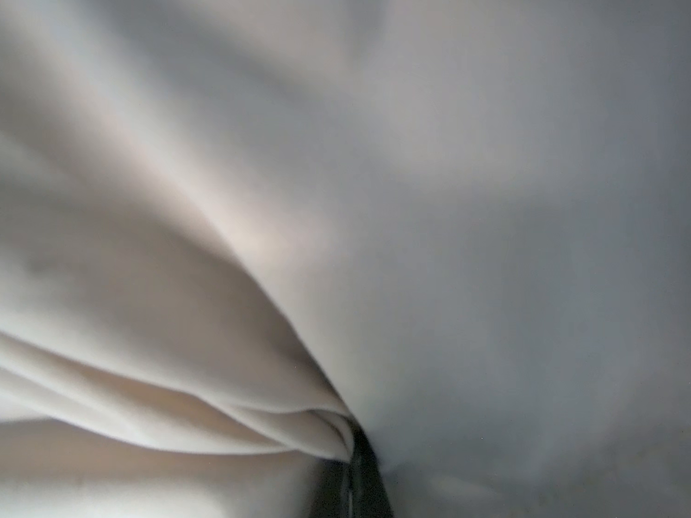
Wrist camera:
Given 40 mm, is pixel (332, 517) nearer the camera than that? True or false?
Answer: False.
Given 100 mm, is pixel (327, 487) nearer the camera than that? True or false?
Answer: True.
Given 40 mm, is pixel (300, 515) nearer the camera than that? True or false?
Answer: False.
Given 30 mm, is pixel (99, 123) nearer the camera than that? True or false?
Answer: False.
